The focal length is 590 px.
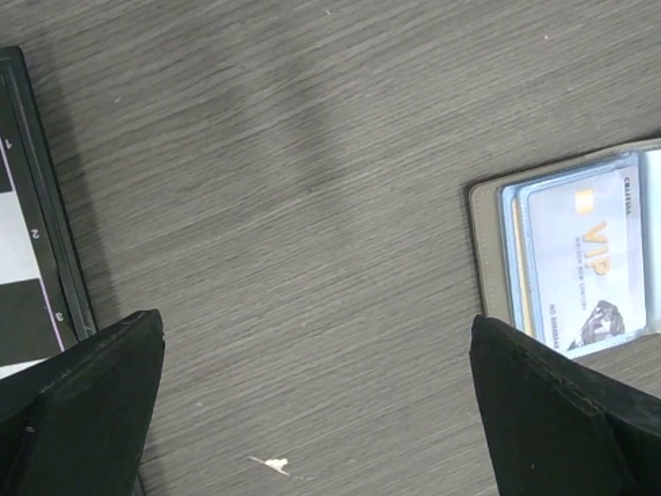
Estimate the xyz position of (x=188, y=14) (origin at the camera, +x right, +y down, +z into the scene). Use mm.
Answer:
(-56, -93, 231)

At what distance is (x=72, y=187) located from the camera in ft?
0.80

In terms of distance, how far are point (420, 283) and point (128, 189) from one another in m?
0.14

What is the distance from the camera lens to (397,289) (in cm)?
28.1

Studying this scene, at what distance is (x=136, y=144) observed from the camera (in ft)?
0.80

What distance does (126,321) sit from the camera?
0.432 feet

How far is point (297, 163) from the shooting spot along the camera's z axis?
25.6 cm

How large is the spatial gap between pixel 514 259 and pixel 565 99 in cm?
7.6

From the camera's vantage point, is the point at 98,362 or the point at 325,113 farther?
the point at 325,113

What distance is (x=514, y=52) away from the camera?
0.26m

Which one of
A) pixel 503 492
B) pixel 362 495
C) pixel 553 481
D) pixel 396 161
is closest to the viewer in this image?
pixel 553 481

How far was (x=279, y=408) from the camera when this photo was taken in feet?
0.95

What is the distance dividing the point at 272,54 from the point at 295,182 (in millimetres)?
54

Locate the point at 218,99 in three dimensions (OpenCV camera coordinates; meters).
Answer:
(-0.046, -0.062, 0.243)

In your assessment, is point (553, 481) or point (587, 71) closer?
point (553, 481)

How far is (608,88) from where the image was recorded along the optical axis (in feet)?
0.88

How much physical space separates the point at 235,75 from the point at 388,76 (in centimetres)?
6.5

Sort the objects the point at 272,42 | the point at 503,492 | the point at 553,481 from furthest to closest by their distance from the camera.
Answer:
the point at 272,42 → the point at 503,492 → the point at 553,481

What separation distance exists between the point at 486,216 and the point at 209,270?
0.13 metres

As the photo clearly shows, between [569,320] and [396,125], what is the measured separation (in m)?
0.13

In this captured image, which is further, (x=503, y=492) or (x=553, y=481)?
(x=503, y=492)

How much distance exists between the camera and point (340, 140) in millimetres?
256

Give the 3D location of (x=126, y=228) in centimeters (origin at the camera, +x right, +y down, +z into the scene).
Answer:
(-8.8, -0.8, 25.2)
